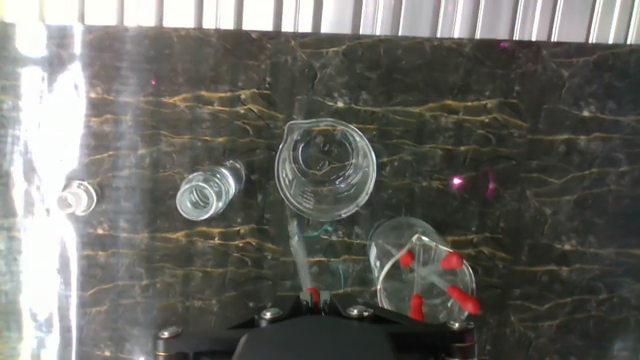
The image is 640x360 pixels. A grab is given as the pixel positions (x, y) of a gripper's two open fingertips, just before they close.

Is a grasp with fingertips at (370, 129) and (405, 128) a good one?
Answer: No

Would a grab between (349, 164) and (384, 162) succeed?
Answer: Yes

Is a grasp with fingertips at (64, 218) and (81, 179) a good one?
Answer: Yes

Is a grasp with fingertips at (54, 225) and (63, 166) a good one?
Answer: No

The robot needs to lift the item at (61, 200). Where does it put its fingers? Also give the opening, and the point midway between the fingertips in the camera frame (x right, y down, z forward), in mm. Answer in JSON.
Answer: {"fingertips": [[64, 179], [87, 221]], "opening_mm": 50, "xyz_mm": [-260, 26, 478]}

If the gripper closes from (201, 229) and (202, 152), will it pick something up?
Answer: Yes

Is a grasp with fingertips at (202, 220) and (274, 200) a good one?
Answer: No

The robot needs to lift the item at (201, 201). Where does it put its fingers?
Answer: [[175, 189], [237, 194]]

